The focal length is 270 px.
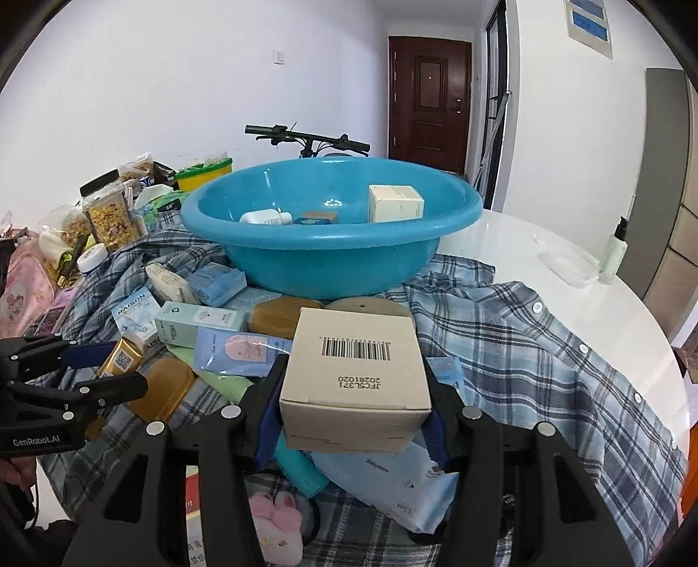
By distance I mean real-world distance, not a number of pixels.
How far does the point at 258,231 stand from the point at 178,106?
37.55 inches

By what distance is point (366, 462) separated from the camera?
12.4cm

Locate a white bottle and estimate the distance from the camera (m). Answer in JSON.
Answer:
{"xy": [265, 216], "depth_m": 0.355}

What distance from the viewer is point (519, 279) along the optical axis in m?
0.31

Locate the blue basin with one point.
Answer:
[332, 249]

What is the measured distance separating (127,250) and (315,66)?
1.81m

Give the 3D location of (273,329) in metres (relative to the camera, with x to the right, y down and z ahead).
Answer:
(-0.059, 0.029, 0.203)

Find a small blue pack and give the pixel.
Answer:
(313, 222)

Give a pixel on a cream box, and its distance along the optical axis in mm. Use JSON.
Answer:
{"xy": [395, 203], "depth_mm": 284}

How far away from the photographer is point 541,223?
1.32m

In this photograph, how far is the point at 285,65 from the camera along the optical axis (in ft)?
3.54

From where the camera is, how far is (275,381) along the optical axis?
0.10 meters

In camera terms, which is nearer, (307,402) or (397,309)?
(307,402)

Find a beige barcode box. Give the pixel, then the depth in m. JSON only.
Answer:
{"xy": [355, 375], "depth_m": 0.092}

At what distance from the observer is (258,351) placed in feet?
0.61

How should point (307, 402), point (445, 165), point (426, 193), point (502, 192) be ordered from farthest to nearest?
1. point (445, 165)
2. point (502, 192)
3. point (426, 193)
4. point (307, 402)

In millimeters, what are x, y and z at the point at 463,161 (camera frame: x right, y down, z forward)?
(1785, -2019, 3530)

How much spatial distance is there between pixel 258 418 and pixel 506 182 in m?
1.73

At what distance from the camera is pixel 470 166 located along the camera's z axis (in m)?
3.22

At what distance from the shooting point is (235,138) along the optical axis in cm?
99.0

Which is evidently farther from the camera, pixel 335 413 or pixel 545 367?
pixel 545 367

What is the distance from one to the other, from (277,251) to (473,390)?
18.7 centimetres
